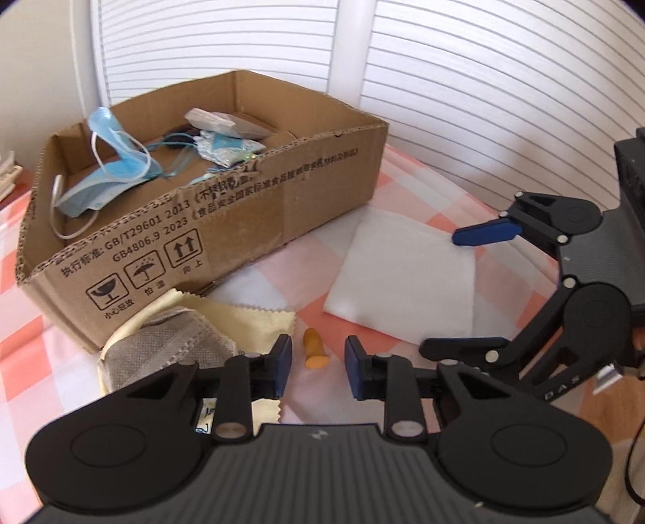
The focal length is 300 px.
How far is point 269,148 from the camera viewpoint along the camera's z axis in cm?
27.6

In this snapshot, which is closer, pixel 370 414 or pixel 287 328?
pixel 370 414

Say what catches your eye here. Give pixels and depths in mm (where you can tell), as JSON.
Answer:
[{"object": "small orange earplug", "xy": [313, 355], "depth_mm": 155}, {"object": "grey face mask", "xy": [169, 342], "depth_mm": 139}, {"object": "blue surgical mask", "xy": [117, 161]}, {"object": "cardboard box", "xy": [250, 218], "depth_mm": 171}, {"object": "yellow cleaning cloth", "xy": [245, 318], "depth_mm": 178}, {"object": "checked tablecloth", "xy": [406, 169], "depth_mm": 307}]

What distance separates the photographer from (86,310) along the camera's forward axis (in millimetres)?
122

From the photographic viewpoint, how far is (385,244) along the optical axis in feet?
0.74

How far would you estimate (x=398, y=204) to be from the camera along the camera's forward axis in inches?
10.31

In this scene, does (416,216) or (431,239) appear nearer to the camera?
(431,239)

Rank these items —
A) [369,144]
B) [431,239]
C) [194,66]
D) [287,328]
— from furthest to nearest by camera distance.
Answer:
[194,66], [431,239], [369,144], [287,328]

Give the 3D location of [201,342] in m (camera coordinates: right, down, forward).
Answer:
(-0.062, 0.038, 0.149)

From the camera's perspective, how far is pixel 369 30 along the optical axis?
0.30 metres

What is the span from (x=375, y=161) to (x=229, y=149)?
0.413 ft

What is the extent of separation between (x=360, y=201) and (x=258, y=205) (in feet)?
0.35

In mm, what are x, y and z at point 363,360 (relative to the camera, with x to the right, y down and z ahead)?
(17, 33, 107)

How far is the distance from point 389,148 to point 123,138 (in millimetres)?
292

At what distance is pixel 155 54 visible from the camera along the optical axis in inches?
18.77

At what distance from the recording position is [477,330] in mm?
184

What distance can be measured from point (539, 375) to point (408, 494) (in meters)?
0.11

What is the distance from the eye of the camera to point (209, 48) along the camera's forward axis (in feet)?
1.43
